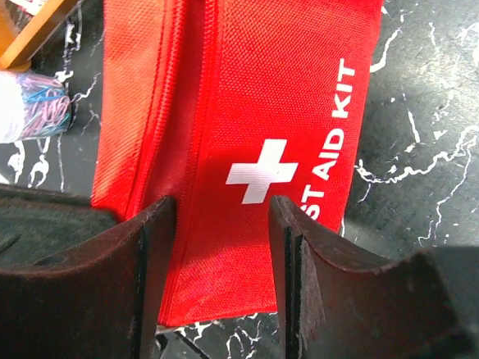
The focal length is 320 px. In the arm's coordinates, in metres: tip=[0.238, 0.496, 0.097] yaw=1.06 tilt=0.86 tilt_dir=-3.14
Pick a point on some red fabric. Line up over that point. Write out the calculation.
Red fabric: at (234, 63)
Spot straight below the gripper: (221, 201)
Error right in the image ~ 0.016 m
Error up in the image ~ 0.058 m
Image right, in the arm's axes = (cos(yaw), sin(yaw)) = (cos(1.06), sin(1.06)) = (0.489, 0.872)
Image up, in the arm's axes = (-sin(yaw), cos(yaw)) = (-0.872, 0.489)
Move = error right * image right + error up * image up = 0.016 * (0.489, 0.872) + 0.058 * (-0.872, 0.489) = (-0.043, 0.042) m
Target = tip + move = (0.238, 0.496) + (-0.043, 0.042) = (0.195, 0.538) m
Length of the move = sqrt((-0.043)**2 + 0.042**2) = 0.060 m
Lined up already (within 0.02 m)? 0.060 >= 0.02, so no
